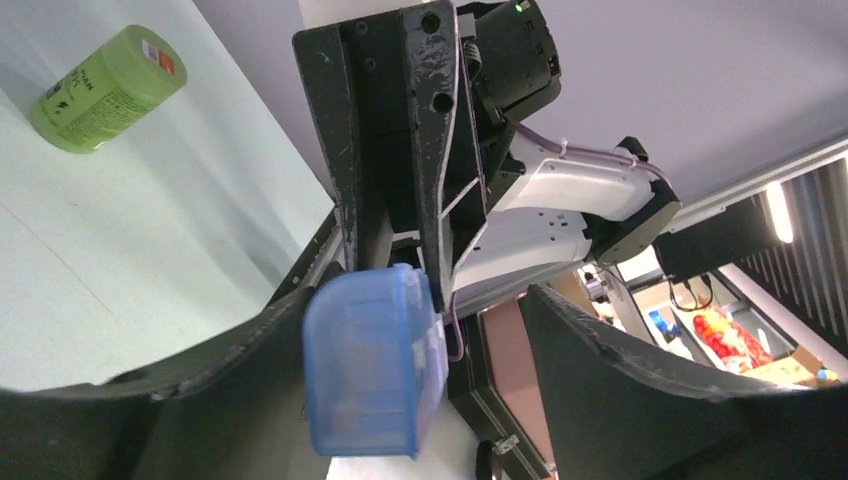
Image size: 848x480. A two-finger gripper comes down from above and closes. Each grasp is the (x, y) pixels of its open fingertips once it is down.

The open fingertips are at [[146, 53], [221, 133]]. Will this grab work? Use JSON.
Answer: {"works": false, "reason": "slips"}

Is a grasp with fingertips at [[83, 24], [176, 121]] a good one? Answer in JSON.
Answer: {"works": true}

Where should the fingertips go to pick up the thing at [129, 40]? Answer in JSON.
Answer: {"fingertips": [[83, 34], [169, 116]]}

